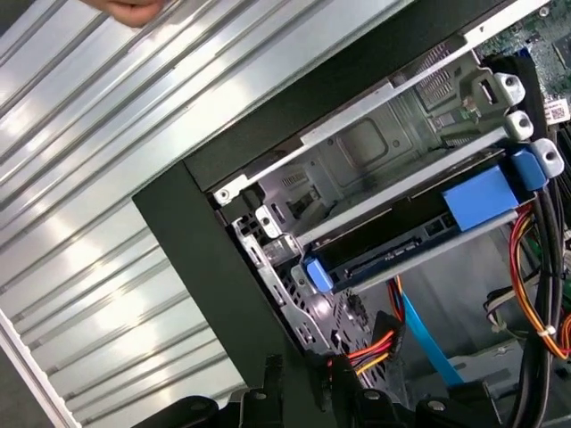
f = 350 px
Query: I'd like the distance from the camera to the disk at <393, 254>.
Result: The disk at <393, 254> sits about 17 centimeters away.
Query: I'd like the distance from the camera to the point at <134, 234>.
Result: The point at <134, 234> sits about 39 centimeters away.
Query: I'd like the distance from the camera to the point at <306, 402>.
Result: The point at <306, 402> sits about 18 centimeters away.
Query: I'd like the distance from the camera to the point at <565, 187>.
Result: The point at <565, 187> sits about 27 centimeters away.
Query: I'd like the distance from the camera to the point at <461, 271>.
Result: The point at <461, 271> sits about 32 centimeters away.
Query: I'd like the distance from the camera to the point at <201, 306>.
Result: The point at <201, 306> sits about 18 centimeters away.
